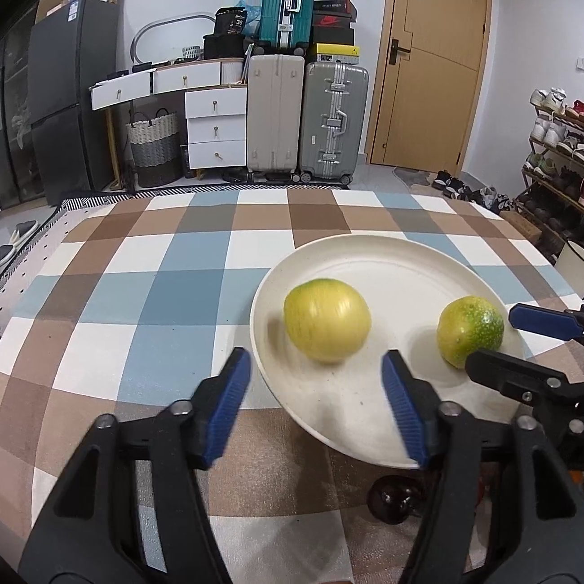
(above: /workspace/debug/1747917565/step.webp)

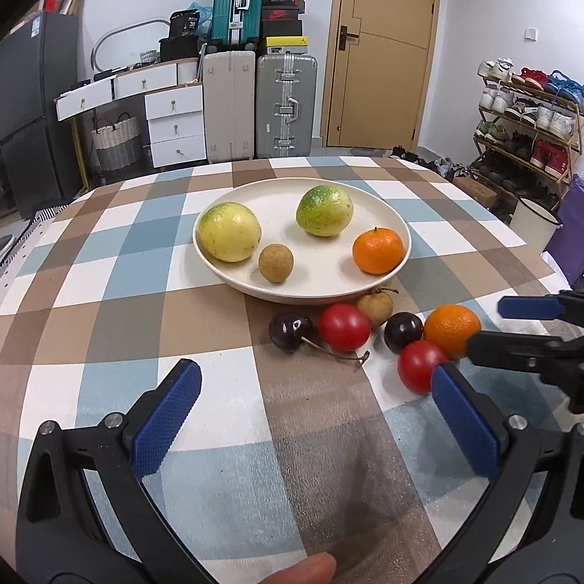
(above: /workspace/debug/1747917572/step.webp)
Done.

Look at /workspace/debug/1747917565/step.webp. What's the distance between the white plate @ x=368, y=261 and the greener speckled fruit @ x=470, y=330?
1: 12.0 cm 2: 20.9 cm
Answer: 1: 12.0 cm
